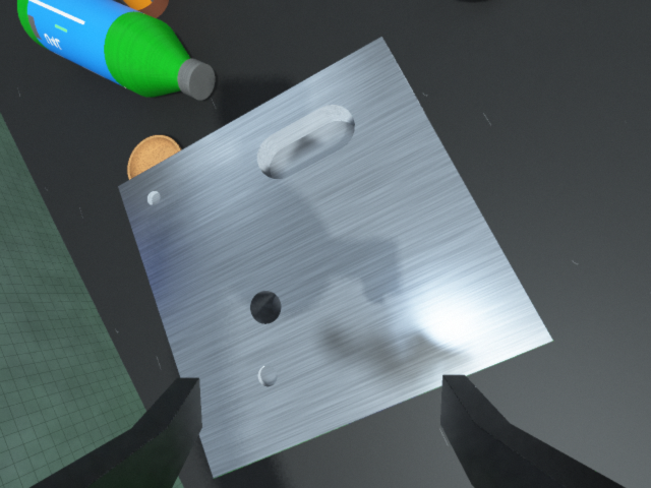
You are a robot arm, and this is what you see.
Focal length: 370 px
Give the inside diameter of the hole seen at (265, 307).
2.1 cm

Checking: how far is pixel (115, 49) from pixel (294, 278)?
24.6 cm

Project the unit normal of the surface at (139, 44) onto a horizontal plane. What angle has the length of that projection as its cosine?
62°

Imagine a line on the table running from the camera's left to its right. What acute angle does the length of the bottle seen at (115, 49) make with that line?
29°

